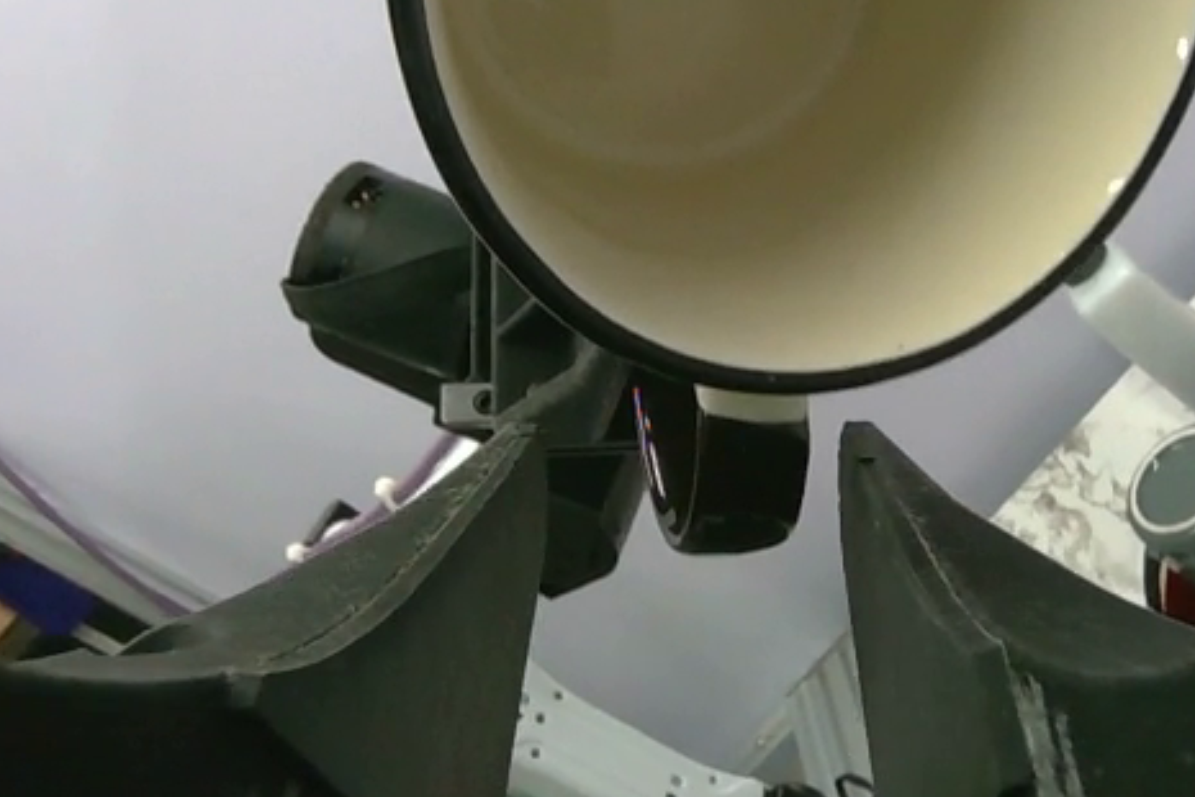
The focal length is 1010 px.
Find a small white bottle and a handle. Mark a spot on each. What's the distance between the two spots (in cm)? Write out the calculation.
Small white bottle: pixel (1126, 307), depth ≈ 62.7 cm
Handle: pixel (728, 453), depth ≈ 13.1 cm
Gap in the image plane ≈ 24.8 cm
Depth gap = 62.7 - 13.1 = 49.6 cm
Total distance = sqrt(gap in the image plane^2 + depth gap^2) = sqrt(24.8^2 + 49.6^2) = 55.5 cm
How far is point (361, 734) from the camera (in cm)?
7.5
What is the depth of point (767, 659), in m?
0.93
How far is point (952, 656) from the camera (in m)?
0.07
